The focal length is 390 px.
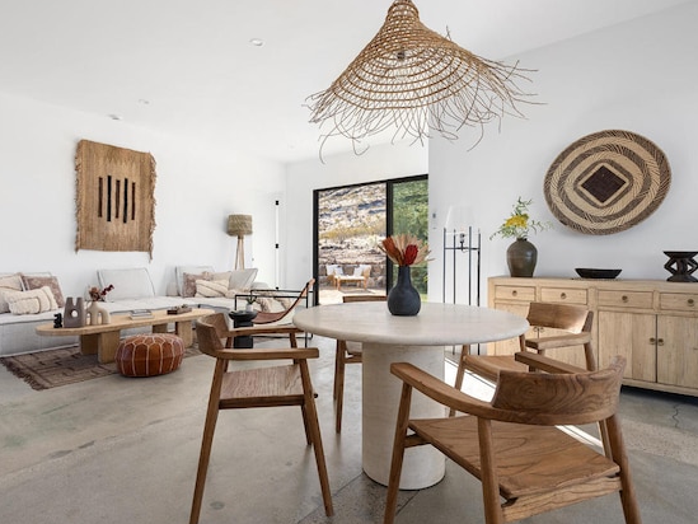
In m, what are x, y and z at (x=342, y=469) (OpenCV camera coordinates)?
(-0.03, 0.93, 1.78)

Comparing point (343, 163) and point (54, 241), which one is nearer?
point (54, 241)

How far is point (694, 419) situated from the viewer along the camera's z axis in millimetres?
2442

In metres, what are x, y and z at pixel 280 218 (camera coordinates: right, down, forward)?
(-1.33, -0.85, 7.56)

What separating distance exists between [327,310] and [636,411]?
2.15 meters

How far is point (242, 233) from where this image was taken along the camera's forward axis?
21.4ft

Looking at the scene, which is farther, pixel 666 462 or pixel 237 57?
pixel 237 57

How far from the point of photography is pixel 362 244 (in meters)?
8.76

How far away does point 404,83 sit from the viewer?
6.10 ft

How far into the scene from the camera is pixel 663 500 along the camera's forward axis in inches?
63.4

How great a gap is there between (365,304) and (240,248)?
4.93 meters

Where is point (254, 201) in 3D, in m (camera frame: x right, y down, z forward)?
(-1.71, -1.10, 7.11)

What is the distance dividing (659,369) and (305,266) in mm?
5421

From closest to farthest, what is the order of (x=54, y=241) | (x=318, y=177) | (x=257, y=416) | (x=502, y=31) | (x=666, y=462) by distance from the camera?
1. (x=666, y=462)
2. (x=257, y=416)
3. (x=502, y=31)
4. (x=54, y=241)
5. (x=318, y=177)

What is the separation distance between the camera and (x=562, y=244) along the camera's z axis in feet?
11.3

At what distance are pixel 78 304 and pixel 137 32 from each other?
7.64 feet

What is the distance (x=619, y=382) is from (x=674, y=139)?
294 centimetres

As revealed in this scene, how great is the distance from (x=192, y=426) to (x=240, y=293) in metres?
3.35

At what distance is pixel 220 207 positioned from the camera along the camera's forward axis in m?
6.55

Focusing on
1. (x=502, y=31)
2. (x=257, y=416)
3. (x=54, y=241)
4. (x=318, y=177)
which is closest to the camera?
(x=257, y=416)

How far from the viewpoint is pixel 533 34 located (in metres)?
3.32

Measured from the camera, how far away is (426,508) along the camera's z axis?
153 centimetres

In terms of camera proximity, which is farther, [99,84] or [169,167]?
[169,167]
